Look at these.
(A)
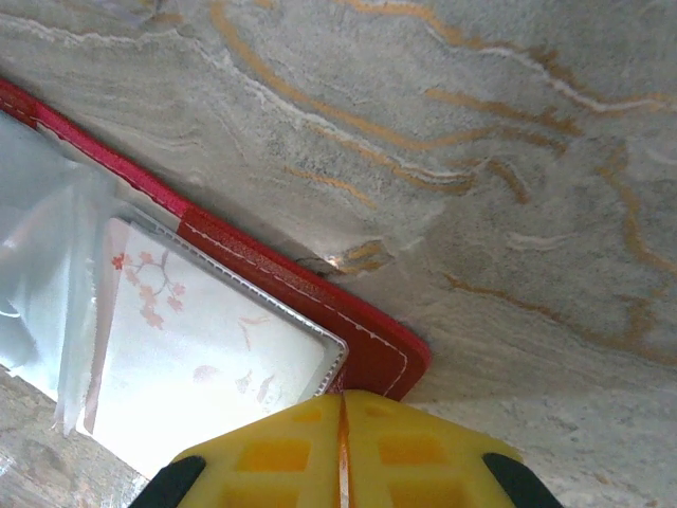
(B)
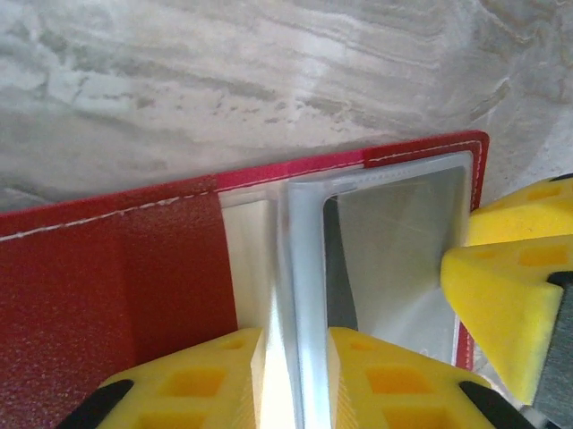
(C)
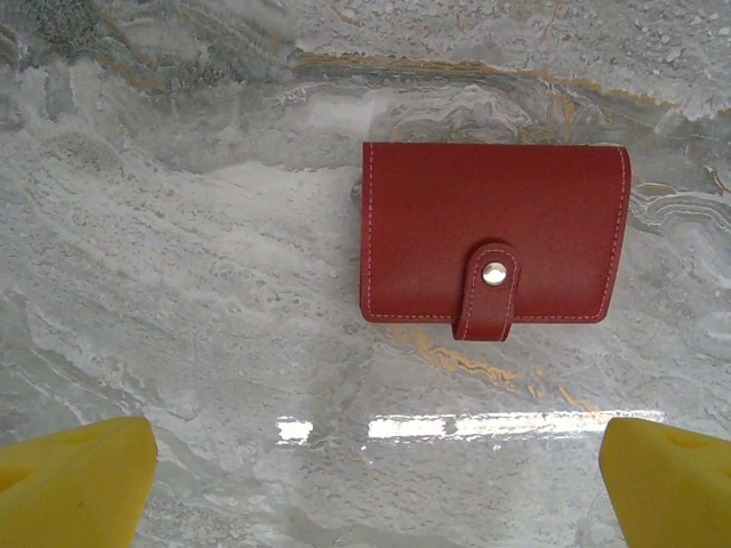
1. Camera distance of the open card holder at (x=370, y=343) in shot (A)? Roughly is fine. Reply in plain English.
In camera coordinates, the open card holder at (x=370, y=343) in shot (A) has a depth of 8 cm.
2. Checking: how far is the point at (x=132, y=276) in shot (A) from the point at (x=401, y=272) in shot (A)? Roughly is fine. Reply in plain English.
The actual distance between the point at (x=132, y=276) in shot (A) and the point at (x=401, y=272) in shot (A) is close to 7 cm.
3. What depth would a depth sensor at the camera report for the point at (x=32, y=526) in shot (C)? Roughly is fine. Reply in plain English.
The z-distance from the camera to the point at (x=32, y=526) in shot (C) is 6 cm.
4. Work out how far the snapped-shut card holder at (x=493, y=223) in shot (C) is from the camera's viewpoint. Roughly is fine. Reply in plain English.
From the look of it, the snapped-shut card holder at (x=493, y=223) in shot (C) is 18 cm from the camera.
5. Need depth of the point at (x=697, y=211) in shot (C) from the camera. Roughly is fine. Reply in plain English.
The estimated depth of the point at (x=697, y=211) in shot (C) from the camera is 20 cm.
